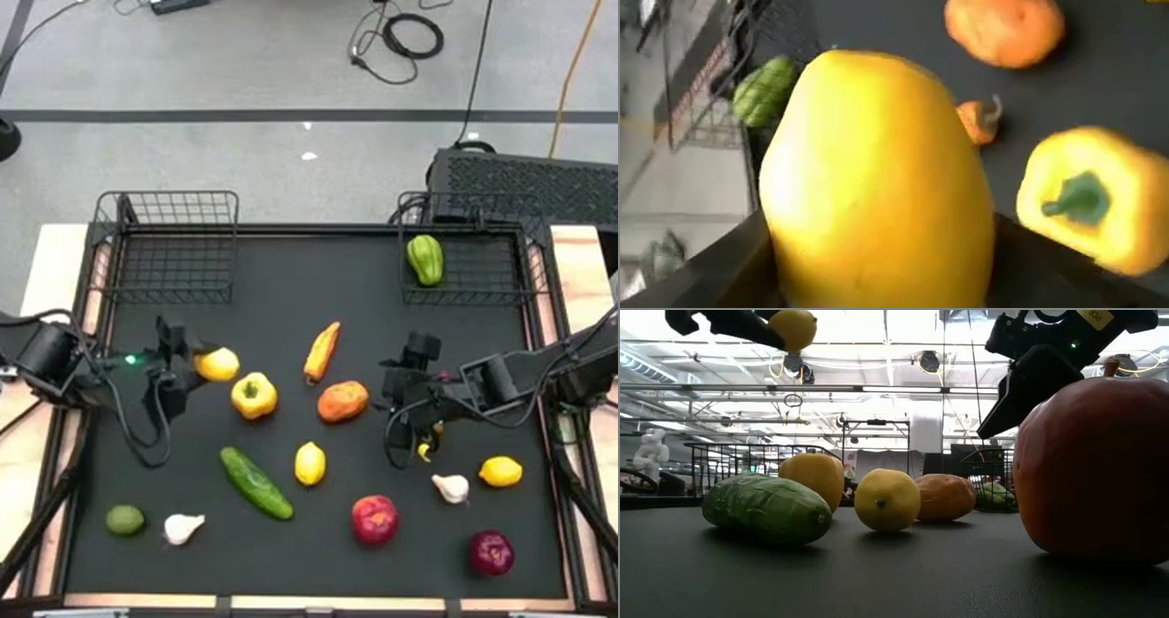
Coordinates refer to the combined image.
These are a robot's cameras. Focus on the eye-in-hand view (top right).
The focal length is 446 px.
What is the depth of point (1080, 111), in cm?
30.8
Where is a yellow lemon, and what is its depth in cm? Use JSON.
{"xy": [876, 207], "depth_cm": 8.1}
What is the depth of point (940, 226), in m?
0.082
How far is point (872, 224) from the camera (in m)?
0.081
